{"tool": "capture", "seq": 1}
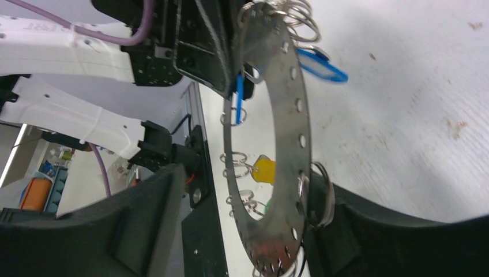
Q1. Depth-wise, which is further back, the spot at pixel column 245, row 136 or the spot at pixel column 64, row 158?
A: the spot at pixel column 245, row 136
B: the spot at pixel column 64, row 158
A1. B

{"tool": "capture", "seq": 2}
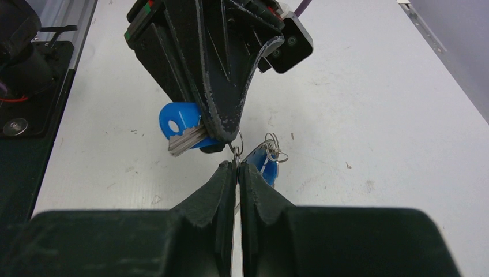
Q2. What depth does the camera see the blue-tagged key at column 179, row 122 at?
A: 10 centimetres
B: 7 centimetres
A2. A

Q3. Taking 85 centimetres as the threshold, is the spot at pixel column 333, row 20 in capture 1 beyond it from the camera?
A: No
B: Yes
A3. A

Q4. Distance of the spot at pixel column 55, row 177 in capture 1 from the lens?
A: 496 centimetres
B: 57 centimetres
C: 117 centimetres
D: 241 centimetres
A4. D

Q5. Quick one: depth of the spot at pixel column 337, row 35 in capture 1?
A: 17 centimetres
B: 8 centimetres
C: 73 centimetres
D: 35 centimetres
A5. D

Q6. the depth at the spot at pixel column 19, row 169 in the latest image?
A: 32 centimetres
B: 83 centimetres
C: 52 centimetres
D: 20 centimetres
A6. A

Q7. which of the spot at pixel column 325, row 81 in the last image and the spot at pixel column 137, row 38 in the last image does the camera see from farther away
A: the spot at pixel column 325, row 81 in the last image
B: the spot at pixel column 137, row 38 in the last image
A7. A

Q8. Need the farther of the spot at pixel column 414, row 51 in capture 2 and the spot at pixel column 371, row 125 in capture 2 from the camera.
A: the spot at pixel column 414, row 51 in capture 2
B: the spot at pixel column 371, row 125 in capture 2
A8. A

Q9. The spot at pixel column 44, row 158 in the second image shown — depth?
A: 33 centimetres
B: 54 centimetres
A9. A

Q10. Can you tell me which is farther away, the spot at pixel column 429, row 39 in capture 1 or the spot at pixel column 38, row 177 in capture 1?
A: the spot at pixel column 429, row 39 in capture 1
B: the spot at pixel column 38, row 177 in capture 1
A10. B

